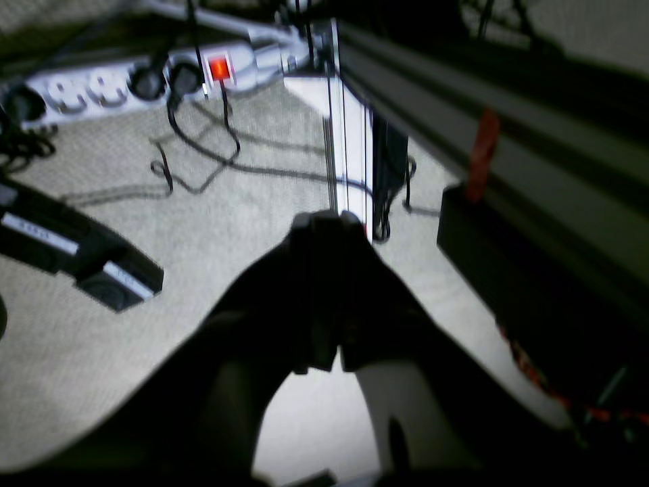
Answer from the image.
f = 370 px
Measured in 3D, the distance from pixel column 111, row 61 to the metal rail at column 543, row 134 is 46.6 centimetres.
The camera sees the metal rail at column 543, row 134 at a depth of 18.1 centimetres.
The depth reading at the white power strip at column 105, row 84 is 44.1 centimetres.
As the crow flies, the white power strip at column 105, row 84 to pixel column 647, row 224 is 52.6 centimetres.
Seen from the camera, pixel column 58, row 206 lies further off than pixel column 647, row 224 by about 41.4 centimetres.
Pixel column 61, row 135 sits 51.3 centimetres from the camera.
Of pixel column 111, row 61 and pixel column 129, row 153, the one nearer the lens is pixel column 111, row 61.
